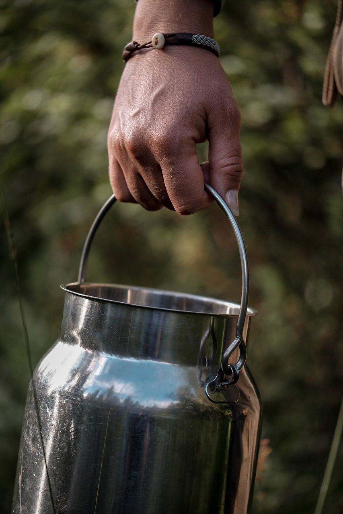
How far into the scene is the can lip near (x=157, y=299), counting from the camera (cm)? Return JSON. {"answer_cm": 55.5}
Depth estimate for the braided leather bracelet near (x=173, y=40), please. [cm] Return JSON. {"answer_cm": 47.9}
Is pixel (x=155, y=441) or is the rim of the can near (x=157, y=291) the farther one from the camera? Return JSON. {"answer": "rim of the can near (x=157, y=291)"}
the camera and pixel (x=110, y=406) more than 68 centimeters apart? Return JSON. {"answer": false}
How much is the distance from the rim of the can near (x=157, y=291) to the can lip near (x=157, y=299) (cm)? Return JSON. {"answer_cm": 0.6}
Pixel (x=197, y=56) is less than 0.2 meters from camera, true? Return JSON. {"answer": false}
